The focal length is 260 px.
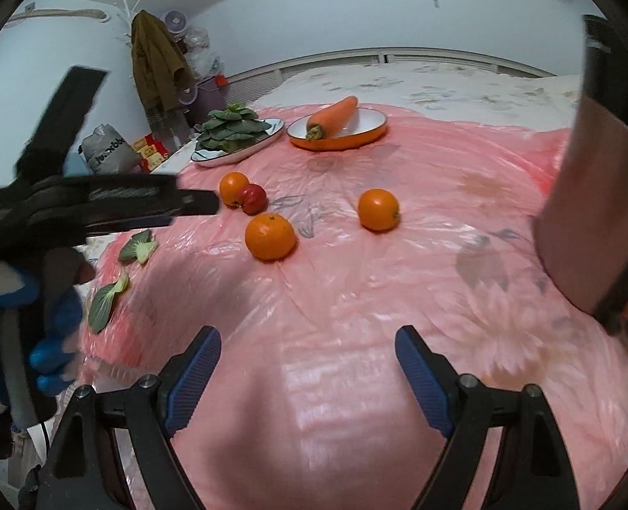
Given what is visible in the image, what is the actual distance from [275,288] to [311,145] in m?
0.244

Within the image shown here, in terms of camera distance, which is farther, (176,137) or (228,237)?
(176,137)

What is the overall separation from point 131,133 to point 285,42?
1290 mm

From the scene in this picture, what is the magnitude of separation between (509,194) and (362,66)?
1.082 meters

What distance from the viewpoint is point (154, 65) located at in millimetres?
1027

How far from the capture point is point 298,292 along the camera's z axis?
187 millimetres

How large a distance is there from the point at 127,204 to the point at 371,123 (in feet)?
1.272

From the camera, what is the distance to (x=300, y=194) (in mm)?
277

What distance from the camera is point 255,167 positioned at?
0.346 metres

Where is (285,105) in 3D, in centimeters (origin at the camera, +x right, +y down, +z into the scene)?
(-7.3, -38.6, 57.8)

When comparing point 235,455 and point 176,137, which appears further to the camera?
point 176,137

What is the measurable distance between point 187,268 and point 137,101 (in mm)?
1859

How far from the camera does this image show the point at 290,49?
143.1cm

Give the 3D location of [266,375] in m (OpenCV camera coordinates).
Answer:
(-0.029, 0.075, 0.145)

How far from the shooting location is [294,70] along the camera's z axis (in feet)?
5.155

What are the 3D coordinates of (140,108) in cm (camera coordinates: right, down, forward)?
(-122.6, -105.9, 128.0)

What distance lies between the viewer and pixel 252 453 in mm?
109

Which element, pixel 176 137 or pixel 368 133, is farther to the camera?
pixel 176 137

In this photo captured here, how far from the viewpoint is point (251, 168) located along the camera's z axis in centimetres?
34.9

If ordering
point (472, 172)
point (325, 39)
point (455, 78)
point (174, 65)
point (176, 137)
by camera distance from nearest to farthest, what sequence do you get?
point (472, 172), point (455, 78), point (174, 65), point (325, 39), point (176, 137)

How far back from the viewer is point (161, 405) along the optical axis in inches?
2.30

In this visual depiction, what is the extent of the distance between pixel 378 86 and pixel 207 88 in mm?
1680

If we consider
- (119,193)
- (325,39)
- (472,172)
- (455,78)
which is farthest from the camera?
(325,39)
